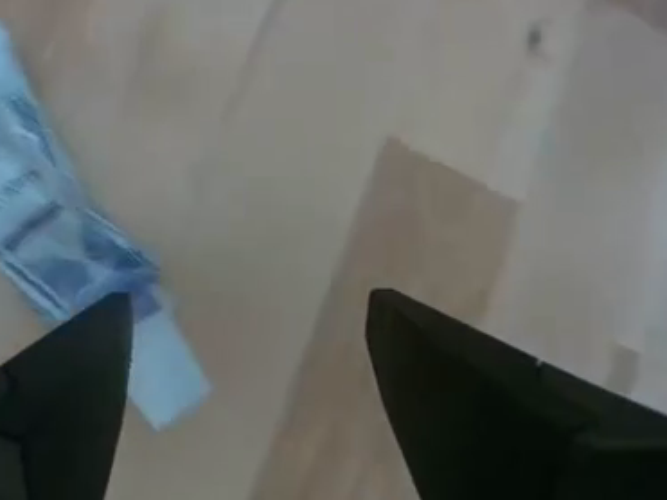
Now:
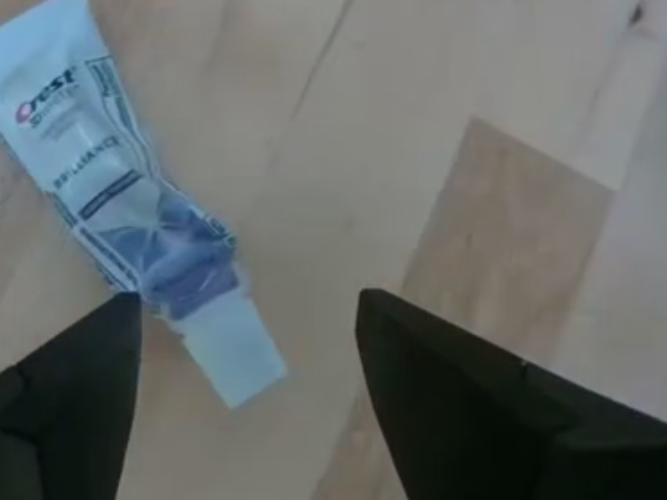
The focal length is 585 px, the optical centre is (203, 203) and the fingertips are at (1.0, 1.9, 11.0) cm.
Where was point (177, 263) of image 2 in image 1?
[99, 291]
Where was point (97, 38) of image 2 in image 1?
[17, 73]
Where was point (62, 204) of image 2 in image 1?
out of view
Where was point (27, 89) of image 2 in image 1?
out of view
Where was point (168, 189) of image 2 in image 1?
[91, 219]
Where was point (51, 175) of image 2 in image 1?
out of view
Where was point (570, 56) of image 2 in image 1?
[476, 80]
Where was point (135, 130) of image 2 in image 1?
[57, 163]
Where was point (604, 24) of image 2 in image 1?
[506, 49]
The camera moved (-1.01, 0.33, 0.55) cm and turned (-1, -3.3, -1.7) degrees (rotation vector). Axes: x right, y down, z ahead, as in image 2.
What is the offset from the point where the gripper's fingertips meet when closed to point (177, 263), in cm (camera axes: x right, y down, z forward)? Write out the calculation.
In image 1: (99, 291)
Lens distortion: small
Without the rotation = (99, 291) rotated by (1, 3.3, 1.7) degrees = (131, 277)
Shift in x = 131 − 177 = -46 px
Pixels from centre = 131 − 203 = -72 px
Depth = (focal length × move right − pixels from centre × move ahead) ÷ shift = (585 × (-1.01) − (-72) × 0.55) ÷ (-46) = (-590.85 − (-39.6)) ÷ (-46) = -551.25 ÷ (-46) = 12.0 cm
Right of the camera = (x − centre x) × depth ÷ focal length = (177 − 203) × 12.0 ÷ 585 = -0.5 cm
Down from the camera = (y − centre y) × depth ÷ focal length = (263 − 203) × 12.0 ÷ 585 = 1.2 cm
Offset = (right, down, depth) − fingertips = (-0.5, 1.2, 12.0) − (1.0, 1.9, 11.0) = (-1.5, -0.7, 1.0) cm
Would closing now pinch that exact spot? maybe
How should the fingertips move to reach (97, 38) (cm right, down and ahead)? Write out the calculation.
In image 1: (17, 73)
Lens distortion: small
Without the rotation = (17, 73) rotated by (1, 3.3, 1.7) degrees = (57, 60)
Shift in x = 57 − 97 = -40 px
Pixels from centre = 57 − 203 = -146 px
Depth = (focal length × move right − pixels from centre × move ahead) ÷ shift = (585 × (-1.01) − (-146) × 0.55) ÷ (-40) = (-590.85 − (-80.3)) ÷ (-40) = -510.55 ÷ (-40) = 12.8 cm
Right of the camera = (x − centre x) × depth ÷ focal length = (97 − 203) × 12.8 ÷ 585 = -2.3 cm
Down from the camera = (y − centre y) × depth ÷ focal length = (38 − 203) × 12.8 ÷ 585 = -3.6 cm
Offset = (right, down, depth) − fingertips = (-2.3, -3.6, 12.8) − (1.0, 1.9, 11.0) = (-3.3, -5.5, 1.8) cm
Would closing now pinch that exact spot? no
